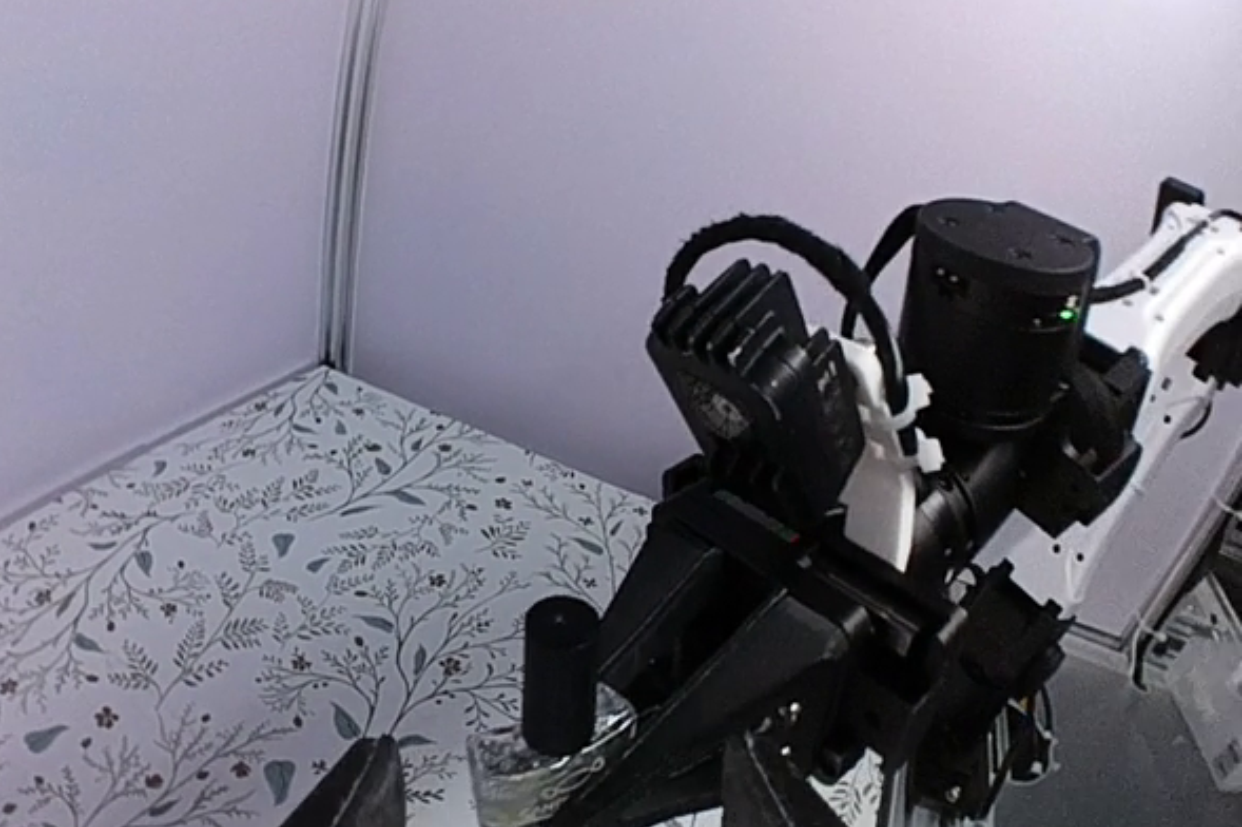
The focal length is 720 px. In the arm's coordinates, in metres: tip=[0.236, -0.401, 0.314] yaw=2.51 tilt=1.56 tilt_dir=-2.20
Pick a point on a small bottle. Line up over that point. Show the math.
Small bottle: at (528, 766)
Where the gripper would land: below the image
Offset right in the image ≈ 0.001 m
Offset up in the image ≈ 0.033 m
Image right, in the arm's axes = (cos(yaw), sin(yaw)) = (cos(2.51), sin(2.51)) = (-0.807, 0.590)
Image up, in the arm's axes = (-sin(yaw), cos(yaw)) = (-0.590, -0.807)
Move = offset right × image right + offset up × image up = 0.001 × (-0.807, 0.590) + 0.033 × (-0.590, -0.807) = (-0.020, -0.026) m
New position = tip + move = (0.236, -0.401) + (-0.020, -0.026) = (0.216, -0.427) m
Length of the move = √((-0.020)² + (-0.026)²) = 0.033 m
Already lined up (within 0.02 m)? 0.033 ≥ 0.02, so no
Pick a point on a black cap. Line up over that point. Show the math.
Black cap: at (555, 693)
Where the gripper would land: below the image
Offset right in the image ≈ 0.002 m
Offset up in the image ≈ 0.034 m
Image right, in the arm's axes = (cos(yaw), sin(yaw)) = (cos(2.51), sin(2.51)) = (-0.807, 0.590)
Image up, in the arm's axes = (-sin(yaw), cos(yaw)) = (-0.590, -0.807)
Move = offset right × image right + offset up × image up = 0.002 × (-0.807, 0.590) + 0.034 × (-0.590, -0.807) = (-0.022, -0.026) m
New position = tip + move = (0.236, -0.401) + (-0.022, -0.026) = (0.214, -0.427) m
Length of the move = √((-0.022)² + (-0.026)²) = 0.034 m
Already lined up (within 0.02 m)? 0.034 ≥ 0.02, so no
